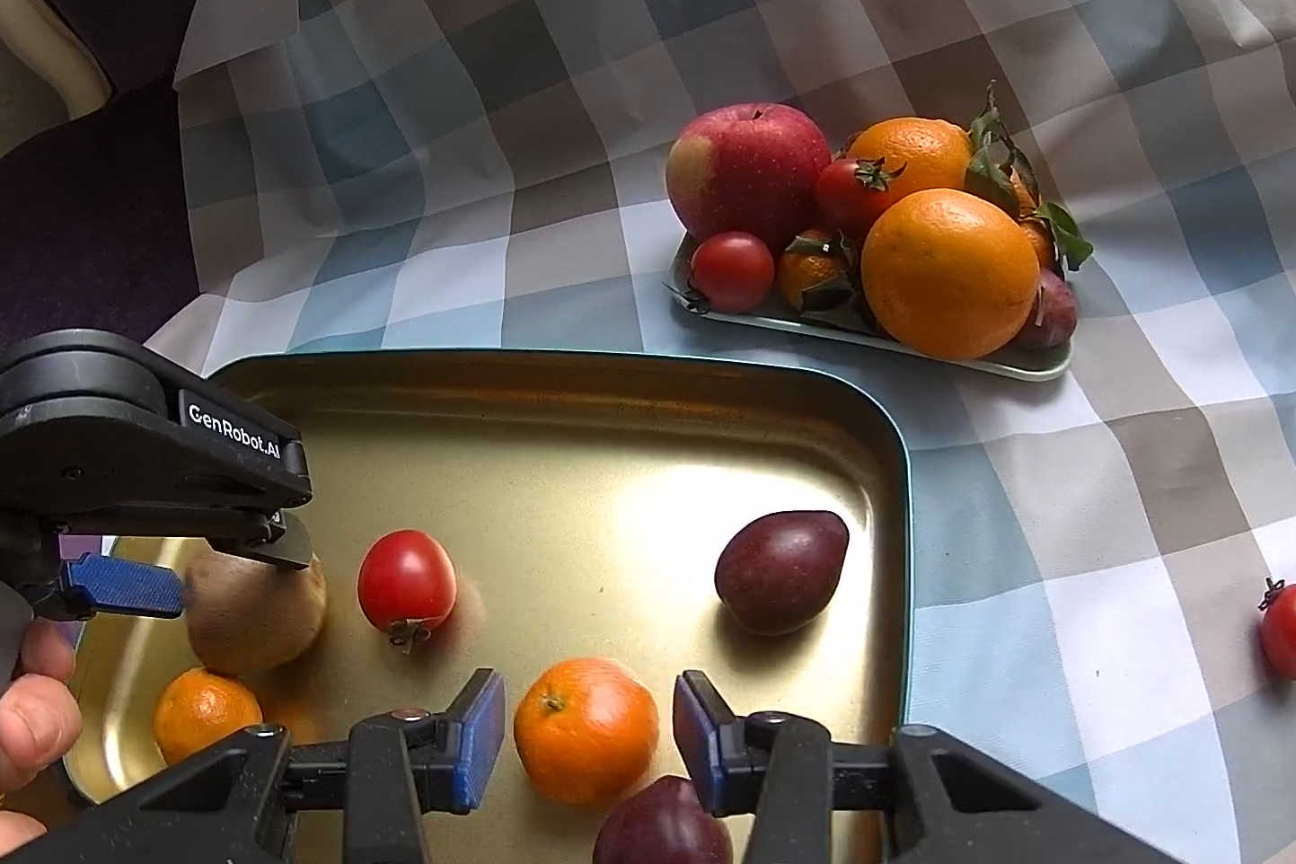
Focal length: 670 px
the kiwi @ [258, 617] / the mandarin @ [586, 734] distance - 0.113 metres
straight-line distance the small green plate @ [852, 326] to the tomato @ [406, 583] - 0.183 metres
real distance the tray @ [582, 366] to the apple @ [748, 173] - 0.100 metres
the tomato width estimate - 0.033 metres
